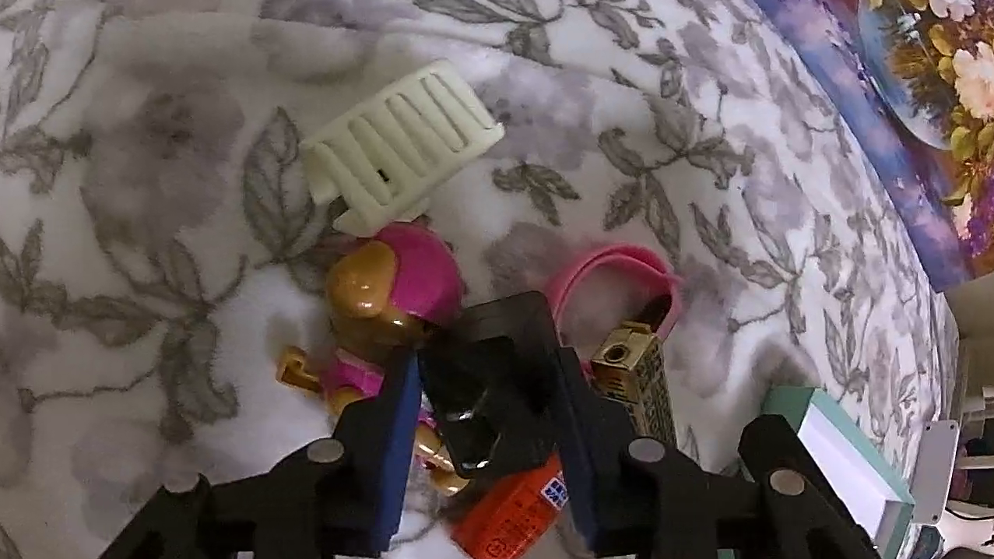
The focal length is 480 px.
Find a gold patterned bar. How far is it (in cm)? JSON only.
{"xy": [645, 382], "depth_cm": 14.3}
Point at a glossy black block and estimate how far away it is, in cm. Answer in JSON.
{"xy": [482, 351], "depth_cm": 11.3}
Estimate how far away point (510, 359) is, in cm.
11.3
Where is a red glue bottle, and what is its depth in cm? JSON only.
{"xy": [513, 515], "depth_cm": 13.8}
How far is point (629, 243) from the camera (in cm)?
18.0
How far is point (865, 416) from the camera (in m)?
0.26
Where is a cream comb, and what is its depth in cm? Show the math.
Pixel: (404, 152)
Edge pixels: (364, 98), (430, 196)
Apparent size = sqrt((430 - 364)^2 + (196 - 98)^2) = 118 px
Actual size: about 3.2 cm
Distance = focal length * actual size / apparent size = 480 * 3.2 / 118 = 13.0 cm
